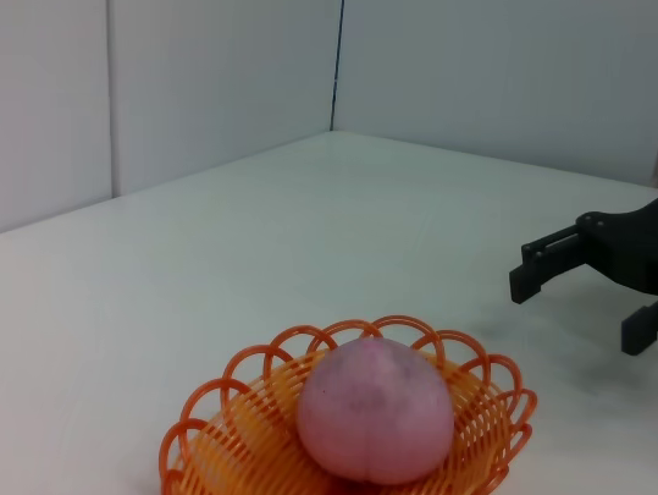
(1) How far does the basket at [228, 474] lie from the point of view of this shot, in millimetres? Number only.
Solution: 277
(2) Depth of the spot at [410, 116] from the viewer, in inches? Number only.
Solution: 32.3
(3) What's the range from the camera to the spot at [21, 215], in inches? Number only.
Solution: 20.6
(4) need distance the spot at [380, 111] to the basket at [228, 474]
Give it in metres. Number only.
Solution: 0.610
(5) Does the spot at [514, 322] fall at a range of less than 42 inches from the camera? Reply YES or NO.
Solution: YES.
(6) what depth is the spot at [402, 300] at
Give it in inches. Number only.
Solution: 18.2
